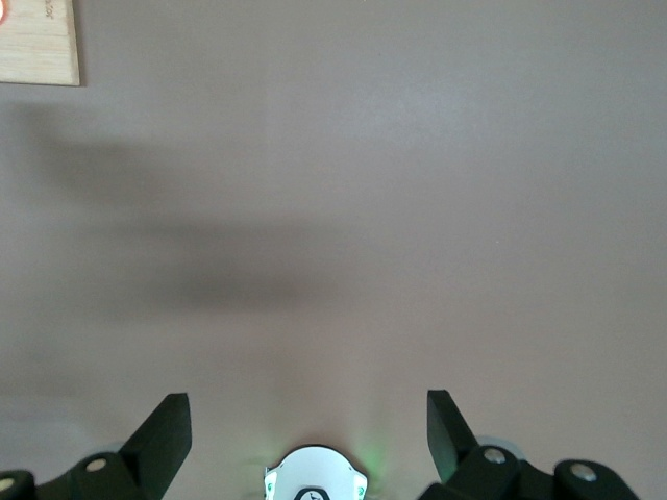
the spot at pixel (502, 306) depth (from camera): 666 millimeters
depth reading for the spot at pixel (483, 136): 603 millimeters
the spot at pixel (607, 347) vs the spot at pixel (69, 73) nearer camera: the spot at pixel (69, 73)
